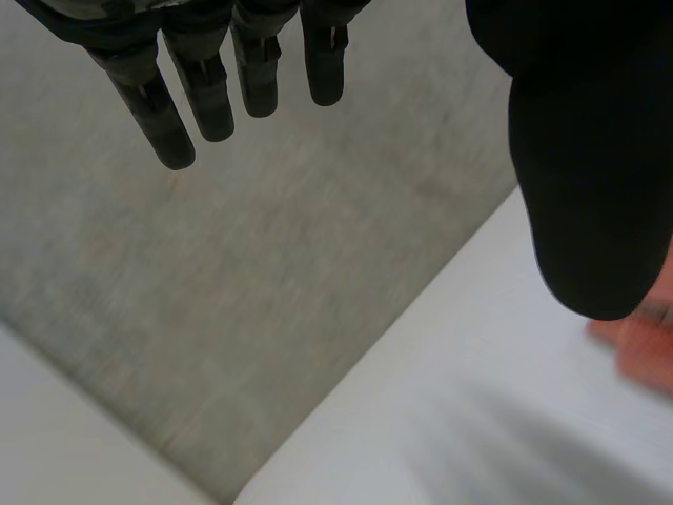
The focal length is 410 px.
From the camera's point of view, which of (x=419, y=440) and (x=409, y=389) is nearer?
(x=419, y=440)

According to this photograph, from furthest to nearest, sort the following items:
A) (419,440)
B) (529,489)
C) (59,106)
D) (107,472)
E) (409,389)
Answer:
(59,106) → (107,472) → (409,389) → (419,440) → (529,489)

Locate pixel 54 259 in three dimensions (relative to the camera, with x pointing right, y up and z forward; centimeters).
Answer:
(-42.2, -0.5, 61.0)

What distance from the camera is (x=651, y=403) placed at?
0.223 meters

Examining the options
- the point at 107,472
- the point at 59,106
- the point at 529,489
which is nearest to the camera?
the point at 529,489

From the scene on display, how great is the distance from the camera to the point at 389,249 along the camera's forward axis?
0.677 meters

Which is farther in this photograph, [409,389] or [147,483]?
[147,483]

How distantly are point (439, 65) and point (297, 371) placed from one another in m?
0.554

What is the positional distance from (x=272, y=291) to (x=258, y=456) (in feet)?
0.861

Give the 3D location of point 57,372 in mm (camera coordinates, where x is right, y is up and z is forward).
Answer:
(-414, -173, 604)

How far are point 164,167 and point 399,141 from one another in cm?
37.2

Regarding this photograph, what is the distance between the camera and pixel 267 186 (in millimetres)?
650

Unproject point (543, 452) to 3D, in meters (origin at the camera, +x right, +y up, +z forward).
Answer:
(0.127, -0.122, 0.253)

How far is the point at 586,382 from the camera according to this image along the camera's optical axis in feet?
0.873

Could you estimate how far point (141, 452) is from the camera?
60.4 centimetres

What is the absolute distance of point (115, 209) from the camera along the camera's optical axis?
62.0 cm

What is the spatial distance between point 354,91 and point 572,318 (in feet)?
1.615

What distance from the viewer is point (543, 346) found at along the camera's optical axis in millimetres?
324

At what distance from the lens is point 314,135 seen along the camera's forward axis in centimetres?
65.9

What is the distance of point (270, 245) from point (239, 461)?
34.5 centimetres

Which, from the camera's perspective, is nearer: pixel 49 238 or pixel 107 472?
pixel 107 472

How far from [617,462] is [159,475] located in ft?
1.956

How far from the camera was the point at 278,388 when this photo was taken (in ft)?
2.151
